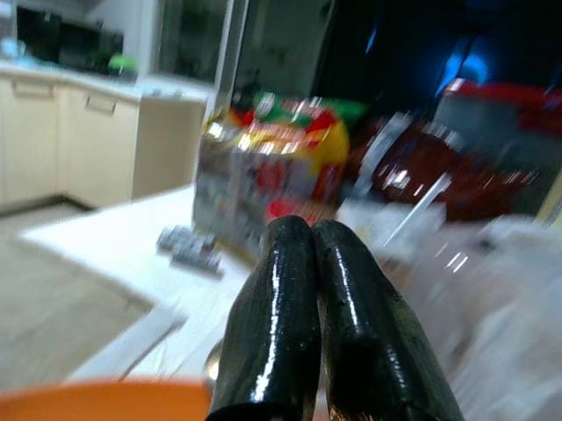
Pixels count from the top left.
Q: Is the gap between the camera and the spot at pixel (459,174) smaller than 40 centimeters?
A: Yes.
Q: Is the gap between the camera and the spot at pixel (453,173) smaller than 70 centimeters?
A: Yes.
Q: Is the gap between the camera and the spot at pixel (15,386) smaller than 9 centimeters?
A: No.
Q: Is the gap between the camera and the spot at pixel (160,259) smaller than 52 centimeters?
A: Yes.
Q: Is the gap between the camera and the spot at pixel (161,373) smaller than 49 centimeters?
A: Yes.
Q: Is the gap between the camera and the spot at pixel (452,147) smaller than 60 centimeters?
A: Yes.
